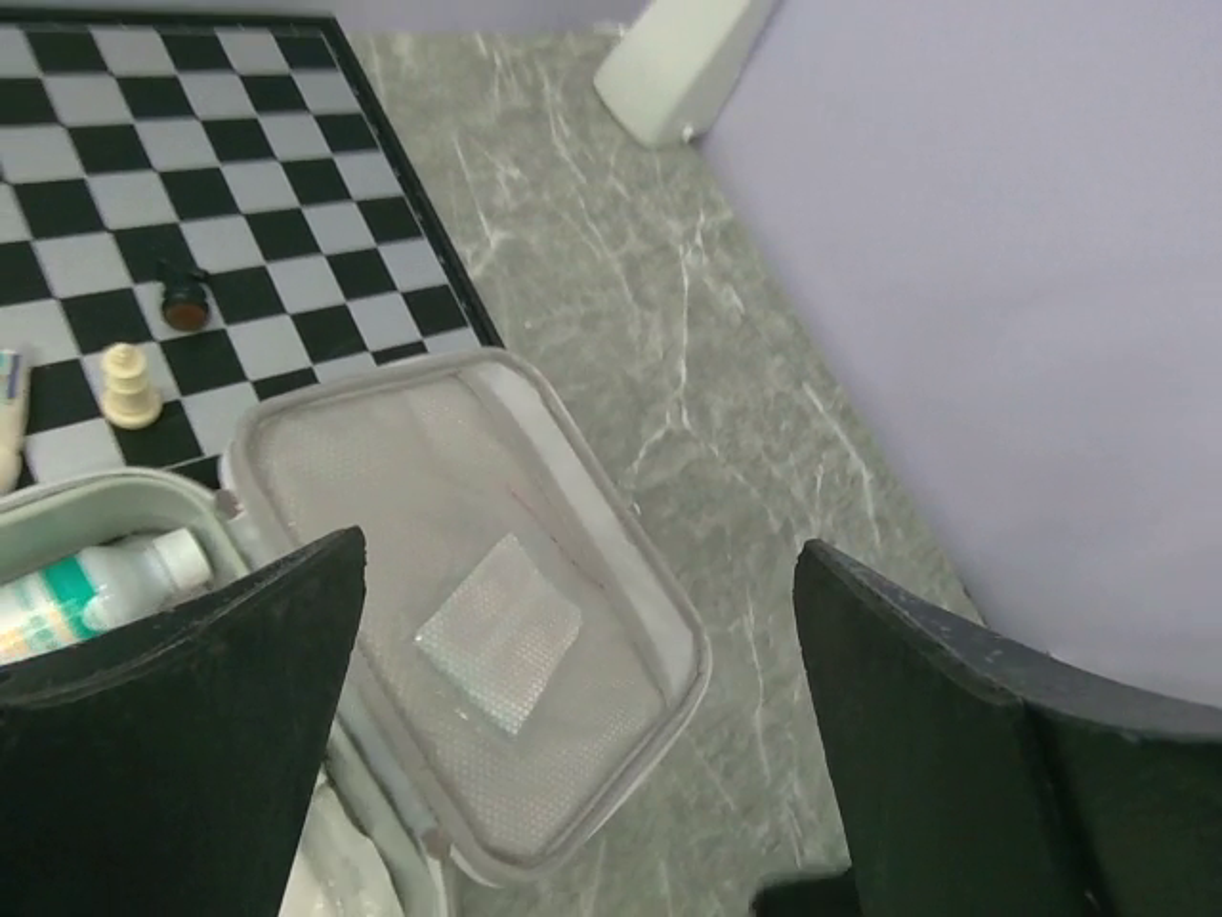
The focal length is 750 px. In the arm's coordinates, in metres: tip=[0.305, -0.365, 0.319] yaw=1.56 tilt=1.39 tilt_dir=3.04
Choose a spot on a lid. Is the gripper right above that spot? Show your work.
Lid: at (527, 673)
Spot straight below the gripper: (366, 708)
Gap right in the image ≈ 0.079 m
Gap up in the image ≈ 0.027 m
Image right, in the arm's axes = (cos(yaw), sin(yaw)) = (cos(1.56), sin(1.56)) = (0.011, 1.000)
Image up, in the arm's axes = (-sin(yaw), cos(yaw)) = (-1.000, 0.011)
Move = gap right · image right + gap up · image up = 0.079 · (0.011, 1.000) + 0.027 · (-1.000, 0.011) = (-0.026, 0.079) m
Goal = tip + move = (0.305, -0.365) + (-0.026, 0.079) = (0.279, -0.286) m
Distance to move = √((-0.026)² + 0.079²) = 0.083 m
Lined up (within 0.02 m)? 0.083 ≥ 0.02, so no
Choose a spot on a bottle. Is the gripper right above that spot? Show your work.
Bottle: at (96, 591)
Spot straight below the gripper: (366, 708)
Gap right in the image ≈ -0.114 m
Gap up in the image ≈ 0.043 m
Image right, in the arm's axes = (cos(yaw), sin(yaw)) = (cos(1.56), sin(1.56)) = (0.011, 1.000)
Image up, in the arm's axes = (-sin(yaw), cos(yaw)) = (-1.000, 0.011)
Move = gap right · image right + gap up · image up = -0.114 · (0.011, 1.000) + 0.043 · (-1.000, 0.011) = (-0.044, -0.114) m
Goal = tip + move = (0.305, -0.365) + (-0.044, -0.114) = (0.261, -0.479) m
Distance to move = √((-0.044)² + (-0.114)²) = 0.122 m
Lined up (within 0.02 m)? 0.122 ≥ 0.02, so no
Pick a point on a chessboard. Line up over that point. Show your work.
Chessboard: at (226, 148)
Spot straight below the gripper: (366, 708)
Gap right in the image ≈ -0.131 m
Gap up in the image ≈ 0.331 m
Image right, in the arm's axes = (cos(yaw), sin(yaw)) = (cos(1.56), sin(1.56)) = (0.011, 1.000)
Image up, in the arm's axes = (-sin(yaw), cos(yaw)) = (-1.000, 0.011)
Move = gap right · image right + gap up · image up = -0.131 · (0.011, 1.000) + 0.331 · (-1.000, 0.011) = (-0.332, -0.127) m
Goal = tip + move = (0.305, -0.365) + (-0.332, -0.127) = (-0.027, -0.492) m
Distance to move = √((-0.332)² + (-0.127)²) = 0.355 m
Lined up to begin with (within 0.02 m)? 0.355 ≥ 0.02, so no
